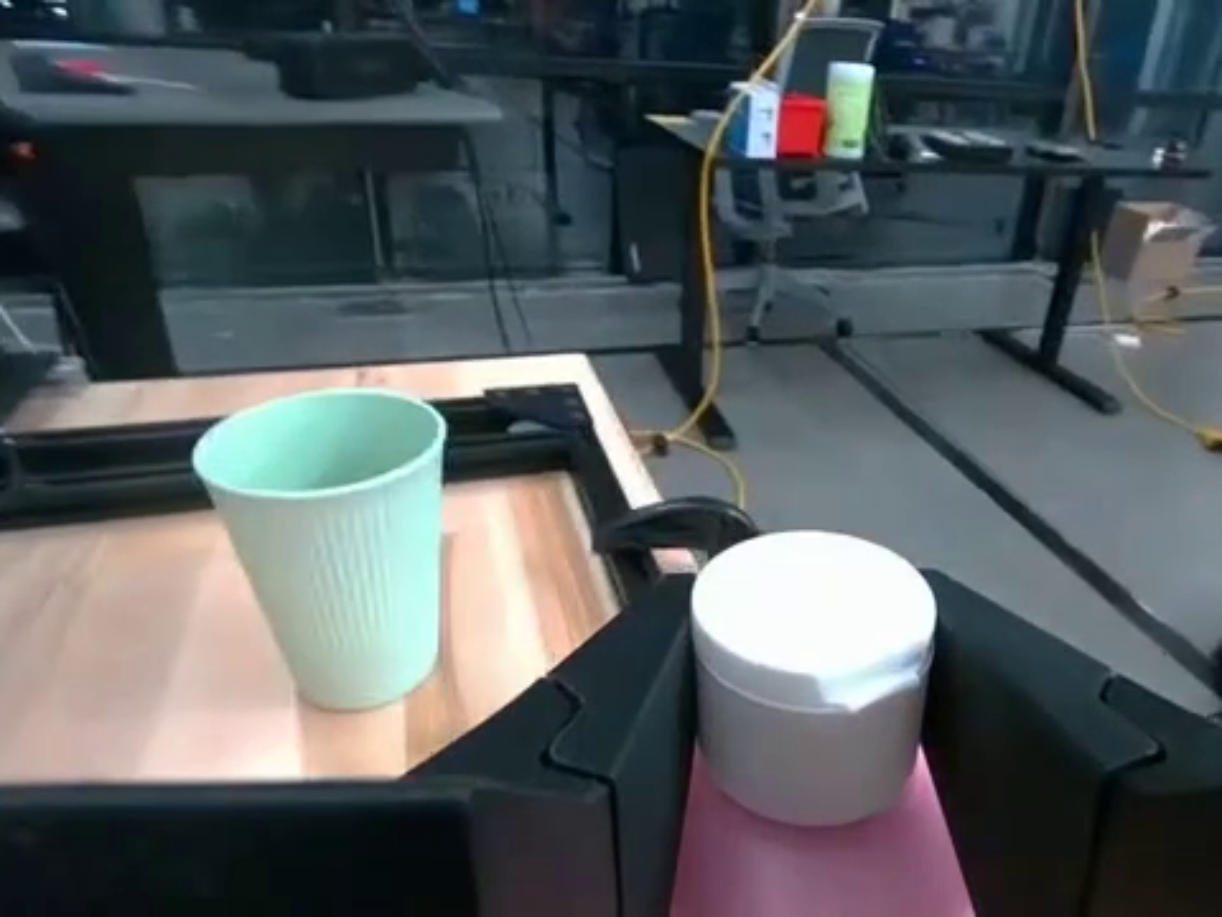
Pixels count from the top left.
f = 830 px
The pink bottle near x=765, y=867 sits 8.8 cm from the camera.
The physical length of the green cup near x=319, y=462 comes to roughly 12.0 cm.
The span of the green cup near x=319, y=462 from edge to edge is 7.0 cm.
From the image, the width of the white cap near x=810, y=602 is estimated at 2.6 cm.
